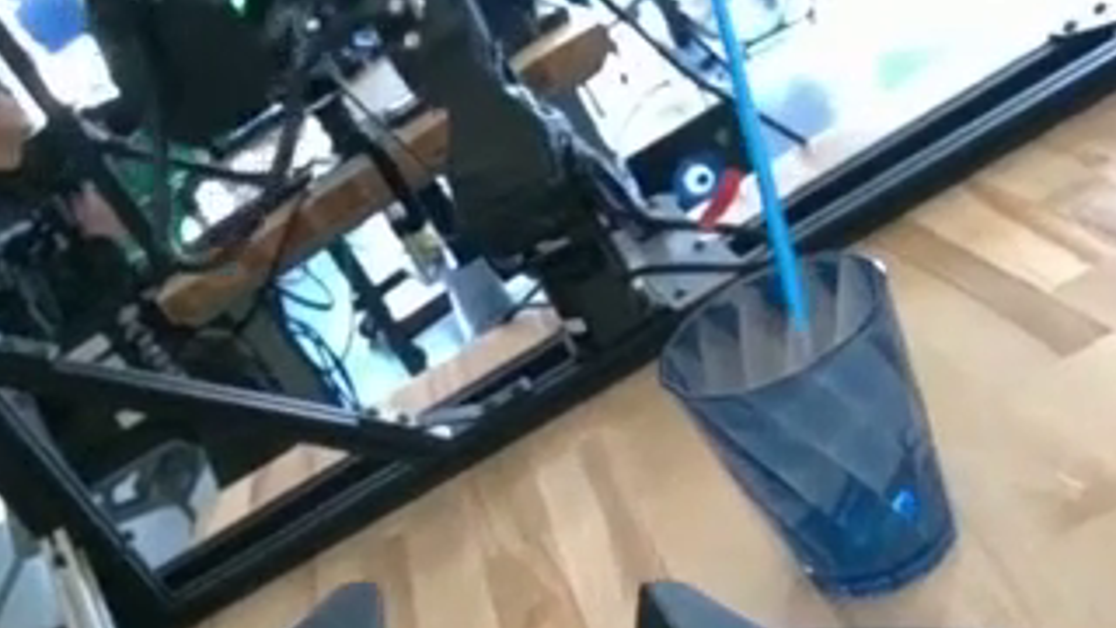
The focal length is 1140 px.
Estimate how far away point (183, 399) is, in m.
0.692
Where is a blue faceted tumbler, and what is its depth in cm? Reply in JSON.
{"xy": [800, 399], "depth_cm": 39.4}
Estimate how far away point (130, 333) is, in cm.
179.2
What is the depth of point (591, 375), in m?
0.700
